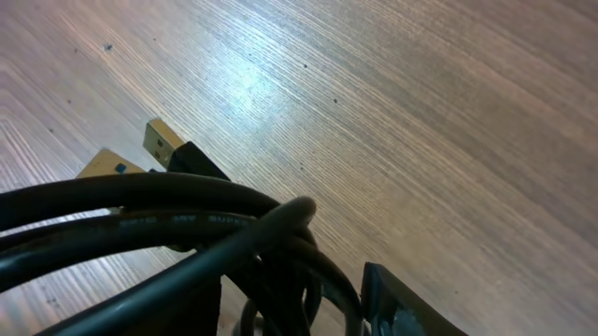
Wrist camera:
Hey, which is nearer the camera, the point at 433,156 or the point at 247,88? That's the point at 433,156.
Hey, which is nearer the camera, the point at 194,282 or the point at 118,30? That's the point at 194,282.
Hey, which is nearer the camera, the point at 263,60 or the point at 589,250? That's the point at 589,250.
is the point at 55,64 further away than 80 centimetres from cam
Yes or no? No.
